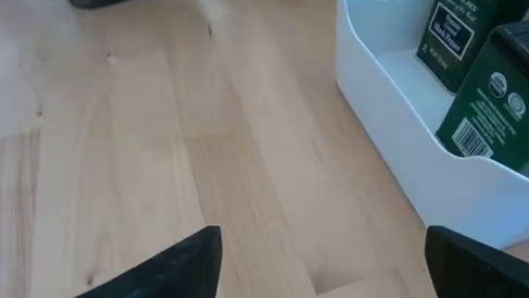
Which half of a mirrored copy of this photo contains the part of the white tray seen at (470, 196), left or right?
Left

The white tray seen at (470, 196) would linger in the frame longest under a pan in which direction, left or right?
Right

